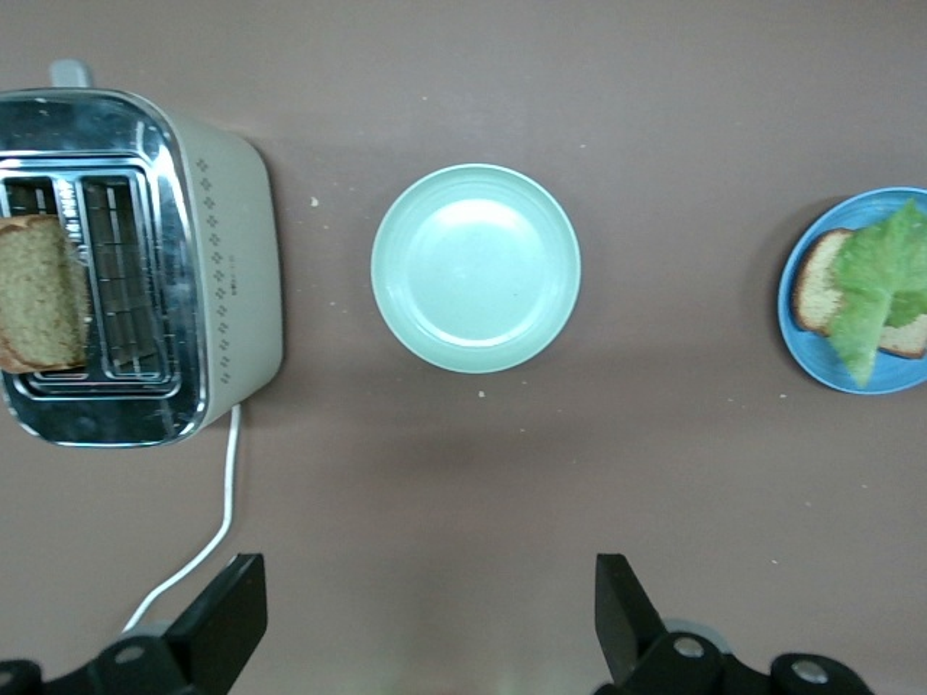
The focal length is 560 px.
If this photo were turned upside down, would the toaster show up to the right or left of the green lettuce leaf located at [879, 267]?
right
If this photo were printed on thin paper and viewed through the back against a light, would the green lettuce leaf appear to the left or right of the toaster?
left
